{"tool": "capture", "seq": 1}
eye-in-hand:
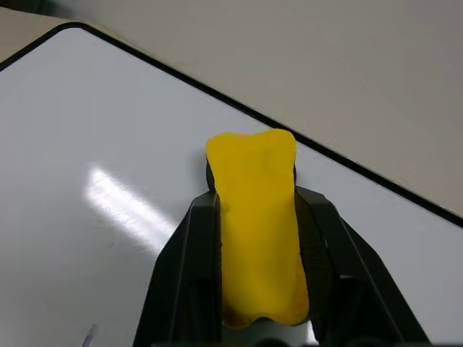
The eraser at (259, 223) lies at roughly 9.5 centimeters from the camera.
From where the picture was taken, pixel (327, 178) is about 11.8 centimeters away.
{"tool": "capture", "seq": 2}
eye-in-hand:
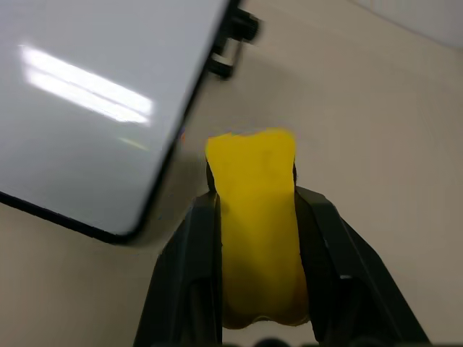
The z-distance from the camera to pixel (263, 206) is 9.2 centimeters.
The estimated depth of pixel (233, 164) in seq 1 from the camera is 10.3 centimeters.
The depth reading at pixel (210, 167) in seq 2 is 9.9 centimeters.
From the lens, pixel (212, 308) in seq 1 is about 6.5 centimeters away.
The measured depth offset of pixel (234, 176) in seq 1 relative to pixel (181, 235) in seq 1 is 2.7 centimeters.
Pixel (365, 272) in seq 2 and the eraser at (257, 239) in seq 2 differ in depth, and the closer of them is pixel (365, 272) in seq 2.
